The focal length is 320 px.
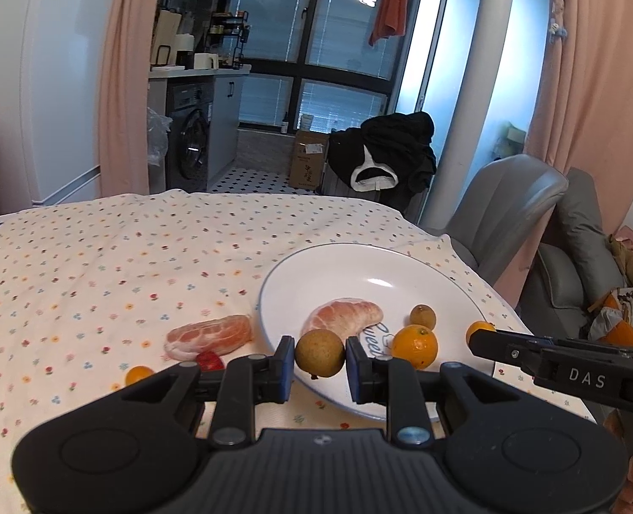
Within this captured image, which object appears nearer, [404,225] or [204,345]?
[204,345]

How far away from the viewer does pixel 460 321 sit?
0.915ft

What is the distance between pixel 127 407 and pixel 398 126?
1283 millimetres

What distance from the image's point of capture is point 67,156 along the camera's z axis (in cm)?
73.6

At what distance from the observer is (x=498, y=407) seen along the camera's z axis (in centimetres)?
6.1

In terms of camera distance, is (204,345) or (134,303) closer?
(204,345)

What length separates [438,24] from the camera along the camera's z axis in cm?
140.3

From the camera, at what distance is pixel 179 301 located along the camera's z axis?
26.9cm

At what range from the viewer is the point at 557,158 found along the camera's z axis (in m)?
0.850

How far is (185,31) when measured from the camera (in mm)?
1864

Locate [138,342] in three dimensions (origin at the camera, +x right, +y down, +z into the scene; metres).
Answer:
(-0.147, 0.069, 0.223)

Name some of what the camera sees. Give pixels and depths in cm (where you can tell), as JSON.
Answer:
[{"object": "kumquat", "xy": [140, 374]}, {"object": "peeled citrus segment", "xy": [344, 319], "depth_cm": 25.9}, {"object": "white plate", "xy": [350, 266], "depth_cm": 32.2}, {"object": "brown longan", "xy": [319, 358], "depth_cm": 13.1}, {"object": "strawberry", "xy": [209, 360], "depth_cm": 20.5}, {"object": "floral tablecloth", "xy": [113, 258], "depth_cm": 29.1}]

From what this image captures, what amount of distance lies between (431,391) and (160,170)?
162.1 cm

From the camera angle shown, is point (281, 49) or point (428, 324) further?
point (281, 49)

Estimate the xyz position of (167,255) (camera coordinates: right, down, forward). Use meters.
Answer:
(-0.166, -0.002, 0.324)

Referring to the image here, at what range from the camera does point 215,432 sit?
0.194 feet

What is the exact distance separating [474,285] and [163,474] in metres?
0.414

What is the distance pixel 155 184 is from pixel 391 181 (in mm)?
1115
